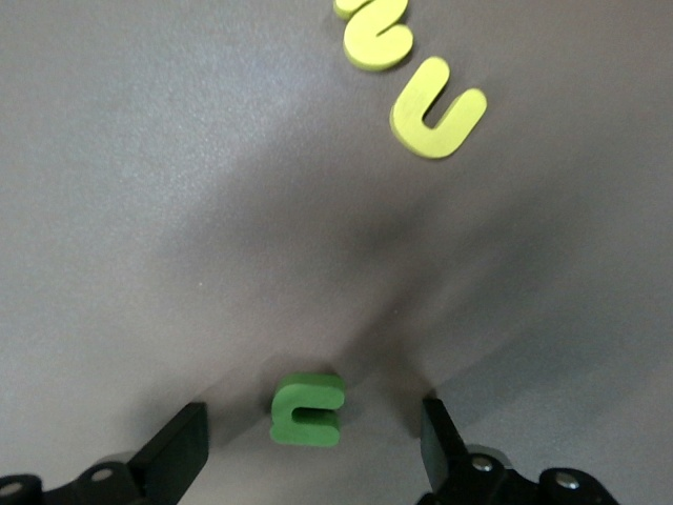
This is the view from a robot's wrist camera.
Which way must you shift to be aligned with the yellow letter at 431,142: left or right? To grasp the yellow letter at 431,142, the jaws have to slide right.
